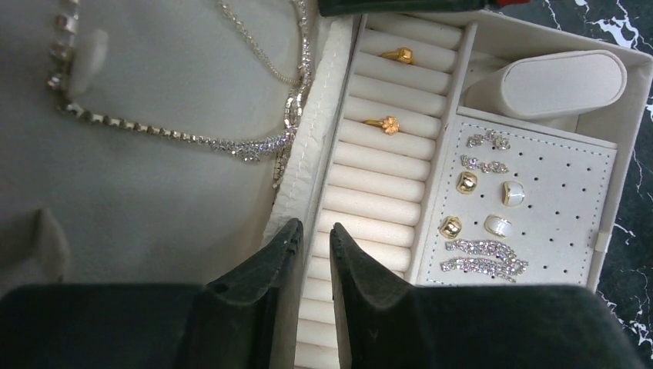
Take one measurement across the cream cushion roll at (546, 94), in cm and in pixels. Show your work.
Physical size ~ 3.6 cm
Edge pixels: (541, 55), (550, 120)
Apparent size = sqrt((550 - 541)**2 + (120 - 55)**2) = 66 px
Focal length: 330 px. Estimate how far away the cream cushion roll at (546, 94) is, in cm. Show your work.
Distance = focal length * physical size / apparent size = 330 * 3.6 / 66 = 18.0 cm
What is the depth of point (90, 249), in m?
0.22
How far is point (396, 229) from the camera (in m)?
0.19
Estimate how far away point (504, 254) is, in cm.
19.3
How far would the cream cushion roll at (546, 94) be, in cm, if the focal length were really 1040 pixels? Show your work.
Distance = focal length * physical size / apparent size = 1040 * 3.6 / 66 = 56.7 cm
